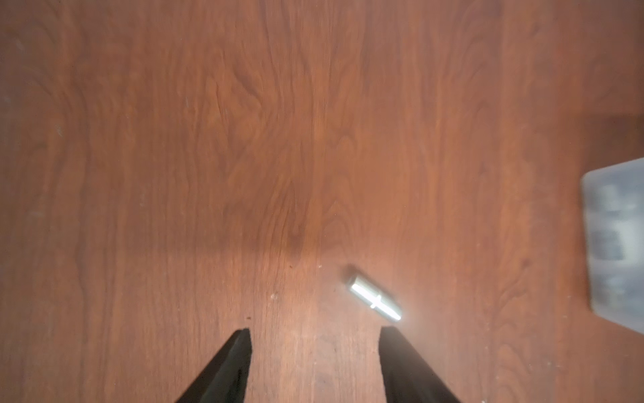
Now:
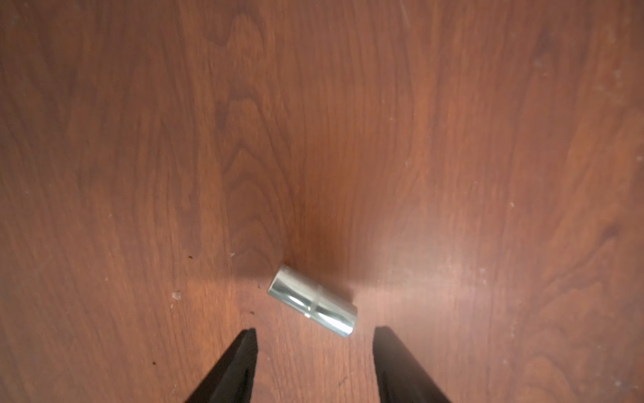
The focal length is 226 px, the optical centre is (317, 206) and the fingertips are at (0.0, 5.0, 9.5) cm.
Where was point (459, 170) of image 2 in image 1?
[451, 224]
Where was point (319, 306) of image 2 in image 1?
[381, 301]
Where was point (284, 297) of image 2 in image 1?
[359, 294]
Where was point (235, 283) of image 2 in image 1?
[319, 288]
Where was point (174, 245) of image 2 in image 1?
[281, 258]
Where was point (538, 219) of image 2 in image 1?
[492, 254]
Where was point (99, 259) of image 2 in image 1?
[221, 266]
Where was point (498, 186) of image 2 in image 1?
[470, 234]
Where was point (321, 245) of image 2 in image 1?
[377, 264]
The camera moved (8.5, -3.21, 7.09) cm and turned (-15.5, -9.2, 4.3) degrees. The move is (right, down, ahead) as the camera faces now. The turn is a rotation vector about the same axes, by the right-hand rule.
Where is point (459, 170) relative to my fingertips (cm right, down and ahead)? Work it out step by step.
Same point in image 1: (451, 224)
Lens distortion: small
Without the rotation = (451, 224) rotated by (15.5, 9.2, -4.3) degrees = (509, 147)
Parallax in x = 509 − 459 = 50 px
Pixels from centre = 509 − 317 = 192 px
Depth = (focal length × move right − pixels from centre × move ahead) / parallax = (226 × 8.5 − 192 × 7.09) / 50 = (1921 − 1361.28) / 50 = 559.72 / 50 = 11.2 cm
Right of the camera = (x − centre x) × depth / focal length = (459 − 317) × 11.2 / 226 = 7.0 cm
Down from the camera = (y − centre y) × depth / focal length = (170 − 206) × 11.2 / 226 = -1.8 cm
From the fingertips = (right, down, depth) − fingertips = (7.0, -1.8, 11.2) − (0.0, 5.0, 9.5) = (7.0, -6.8, 1.7) cm
Between the fingers? no
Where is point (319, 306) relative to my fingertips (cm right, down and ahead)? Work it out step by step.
Same point in image 1: (381, 301)
Lens distortion: small
Without the rotation = (381, 301) rotated by (15.5, 9.2, -4.3) degrees = (421, 232)
Parallax in x = 421 − 319 = 102 px
Pixels from centre = 421 − 317 = 104 px
Depth = (focal length × move right − pixels from centre × move ahead) / parallax = (226 × 8.5 − 104 × 7.09) / 102 = (1921 − 737.36) / 102 = 1183.64 / 102 = 11.6 cm
Right of the camera ≈ 0.1 cm
Down from the camera ≈ 4.8 cm
From the fingertips = (right, down, depth) − fingertips = (0.1, 4.8, 11.6) − (0.0, 5.0, 9.5) = (0.1, -0.2, 2.1) cm
Between the fingers? no
